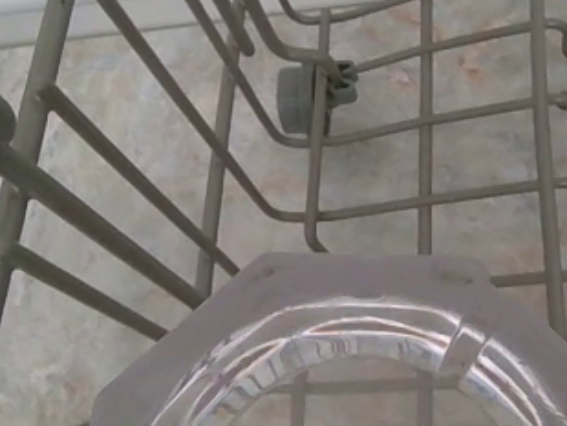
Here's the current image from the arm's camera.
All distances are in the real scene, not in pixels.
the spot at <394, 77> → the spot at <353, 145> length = 0.036 meters
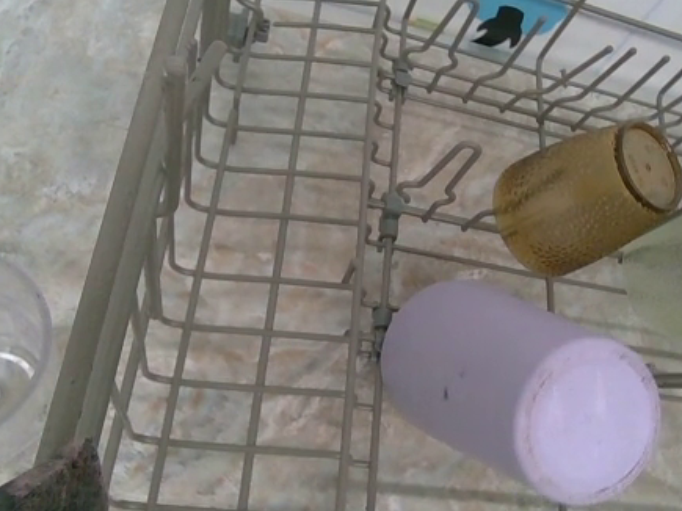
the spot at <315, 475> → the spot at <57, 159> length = 0.240 meters
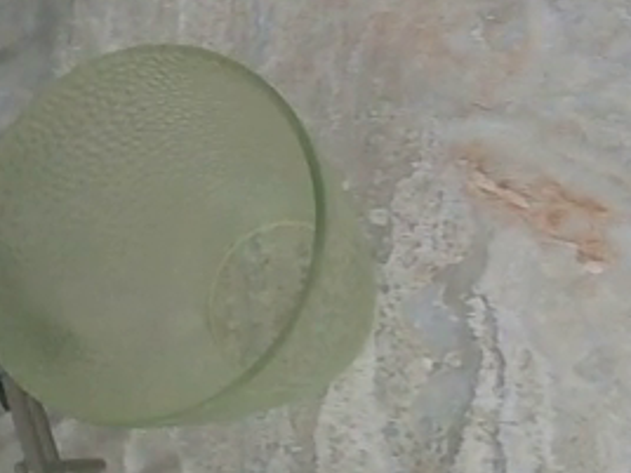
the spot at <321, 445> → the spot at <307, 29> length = 0.137 meters
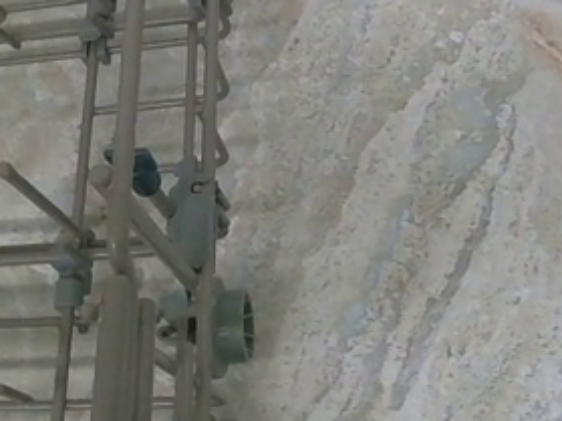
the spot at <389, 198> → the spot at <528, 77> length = 0.080 meters
